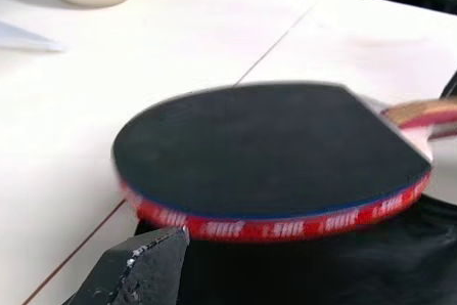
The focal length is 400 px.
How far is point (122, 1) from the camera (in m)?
0.494
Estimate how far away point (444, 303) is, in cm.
21.7
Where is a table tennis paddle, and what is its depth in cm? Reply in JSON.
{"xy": [277, 162], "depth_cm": 18.2}
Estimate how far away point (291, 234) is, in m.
0.153
